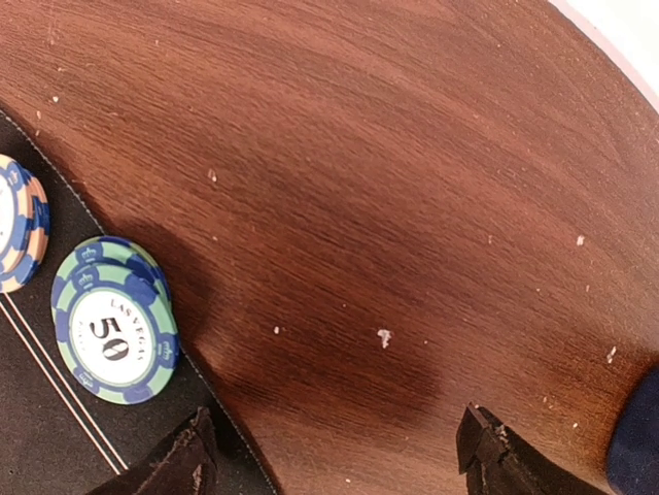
> What would it take, sideways and vertically, for the arm to point at the green chips at pixel [112, 336], in millimeters?
left 62 mm, then up 32 mm
> i need the depth for the green chips at pixel [112, 336]
(in millimeters)
80 mm
